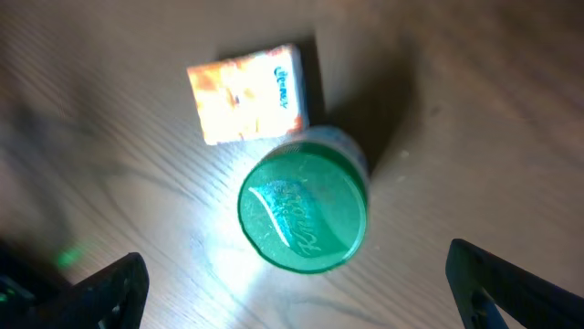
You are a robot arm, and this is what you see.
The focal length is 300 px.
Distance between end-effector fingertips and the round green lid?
2 inches.
